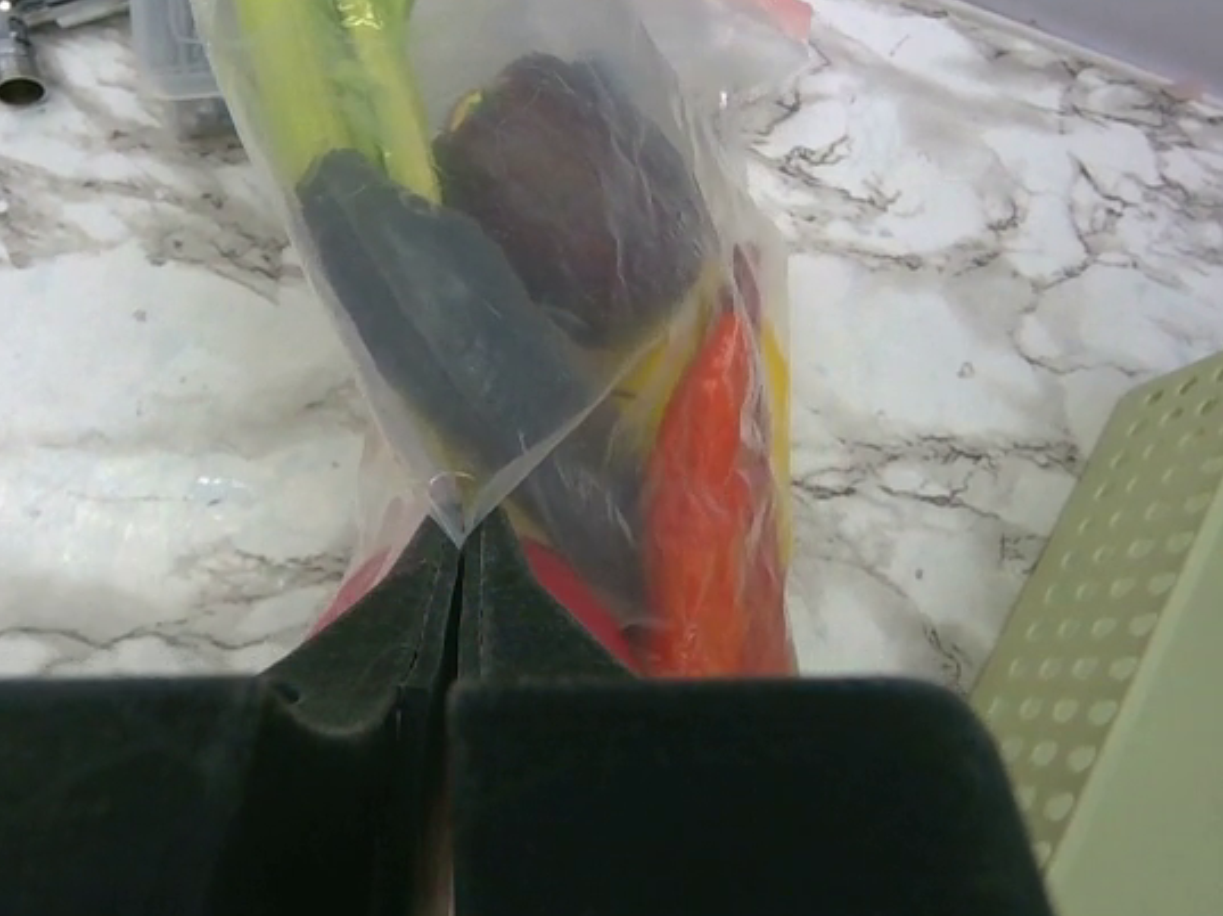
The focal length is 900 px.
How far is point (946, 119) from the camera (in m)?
0.381
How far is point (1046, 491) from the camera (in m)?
0.342
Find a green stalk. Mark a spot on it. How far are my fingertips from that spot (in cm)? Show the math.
Where the fingertips would meet: at (470, 527), depth ≈ 14.9 cm
Green stalk: at (285, 26), depth ≈ 21.9 cm
Ahead = object depth - fingertip depth = 21.9 - 14.9 = 7.0 cm
Right of the fingertips ≈ -4.8 cm
Down from the fingertips ≈ -11.4 cm
Straight-line distance = √(ahead² + right² + down²) = √(7.0² + (-4.8)² + (-11.4)²) = 14.2 cm
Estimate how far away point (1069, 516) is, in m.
0.331
